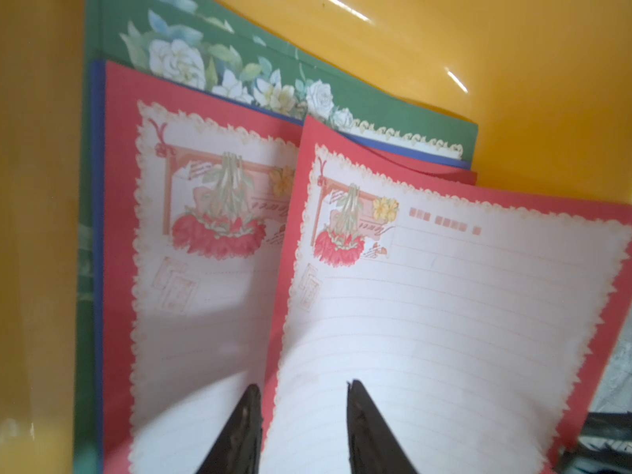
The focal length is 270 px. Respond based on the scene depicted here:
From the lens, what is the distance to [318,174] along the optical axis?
4.02 inches

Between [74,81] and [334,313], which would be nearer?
[74,81]

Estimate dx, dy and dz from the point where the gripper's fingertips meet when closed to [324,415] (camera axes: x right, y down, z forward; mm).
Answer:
(8, 27, 31)

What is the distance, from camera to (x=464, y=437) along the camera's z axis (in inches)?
5.35

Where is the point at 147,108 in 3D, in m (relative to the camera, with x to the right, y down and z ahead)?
(-0.049, -0.035, 0.075)

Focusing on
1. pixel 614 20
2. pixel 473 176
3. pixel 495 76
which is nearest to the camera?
pixel 614 20

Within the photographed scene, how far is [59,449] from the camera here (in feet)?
0.264

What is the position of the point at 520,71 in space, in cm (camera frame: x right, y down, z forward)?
(8.9, -6.8, 12.2)

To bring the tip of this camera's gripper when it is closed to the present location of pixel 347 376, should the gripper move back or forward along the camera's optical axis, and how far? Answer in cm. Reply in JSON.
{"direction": "forward", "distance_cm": 3.5}

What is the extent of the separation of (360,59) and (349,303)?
98 mm

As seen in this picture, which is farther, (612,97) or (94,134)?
(612,97)

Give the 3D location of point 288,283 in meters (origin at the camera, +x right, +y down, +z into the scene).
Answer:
(-0.011, 0.017, 0.103)

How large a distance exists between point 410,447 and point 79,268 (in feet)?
0.546

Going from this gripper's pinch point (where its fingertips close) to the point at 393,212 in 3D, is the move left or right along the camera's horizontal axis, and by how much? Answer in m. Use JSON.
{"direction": "right", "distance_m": 0.039}

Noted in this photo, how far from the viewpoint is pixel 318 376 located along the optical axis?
0.121 m

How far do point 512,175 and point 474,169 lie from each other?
0.057 feet

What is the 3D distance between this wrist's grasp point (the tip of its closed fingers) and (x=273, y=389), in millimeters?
21

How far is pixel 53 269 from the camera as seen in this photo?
73 millimetres

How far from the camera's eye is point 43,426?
0.078 metres

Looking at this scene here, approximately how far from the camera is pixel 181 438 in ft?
0.317

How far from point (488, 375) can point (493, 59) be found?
5.38 inches

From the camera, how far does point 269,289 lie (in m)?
0.104

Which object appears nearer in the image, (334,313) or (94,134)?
(94,134)

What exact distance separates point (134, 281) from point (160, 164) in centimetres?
3.5

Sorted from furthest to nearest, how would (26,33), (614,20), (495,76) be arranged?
1. (495,76)
2. (614,20)
3. (26,33)

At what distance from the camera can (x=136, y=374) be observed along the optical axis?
8.5 centimetres

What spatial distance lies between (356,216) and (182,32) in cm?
8.4
